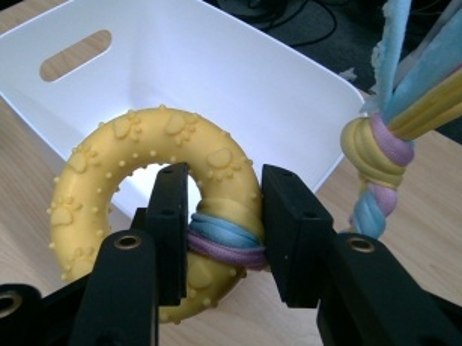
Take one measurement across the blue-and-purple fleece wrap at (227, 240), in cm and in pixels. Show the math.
True size: about 1.1 cm
Opposite edges: (220, 261), (234, 225)
Apparent size = sqrt((234 - 220)^2 + (261 - 225)^2) = 39 px
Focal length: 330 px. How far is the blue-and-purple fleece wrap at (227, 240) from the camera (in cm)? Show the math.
Distance from the camera = focal length * true size / apparent size = 330 * 1.1 / 39 = 9.3 cm
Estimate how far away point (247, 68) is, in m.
0.298
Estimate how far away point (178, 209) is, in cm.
7.8
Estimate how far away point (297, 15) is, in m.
1.635
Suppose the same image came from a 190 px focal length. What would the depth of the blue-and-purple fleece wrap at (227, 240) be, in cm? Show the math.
Distance from the camera = focal length * true size / apparent size = 190 * 1.1 / 39 = 5.4 cm
